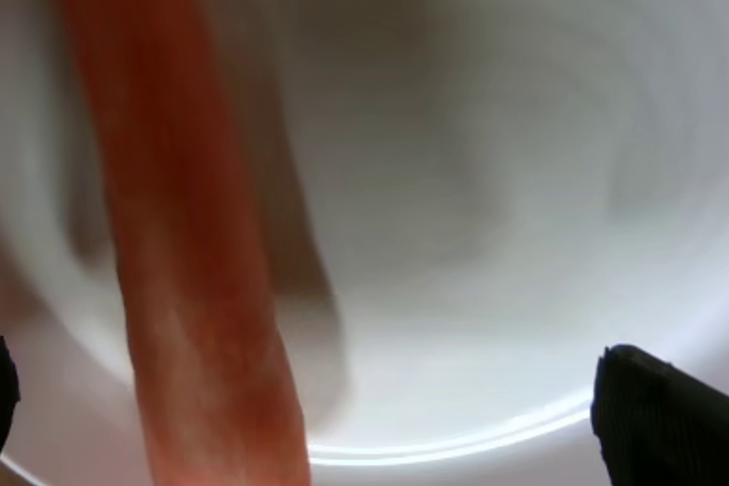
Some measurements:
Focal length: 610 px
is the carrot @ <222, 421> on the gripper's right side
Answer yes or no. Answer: no
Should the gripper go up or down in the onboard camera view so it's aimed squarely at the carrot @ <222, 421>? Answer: down
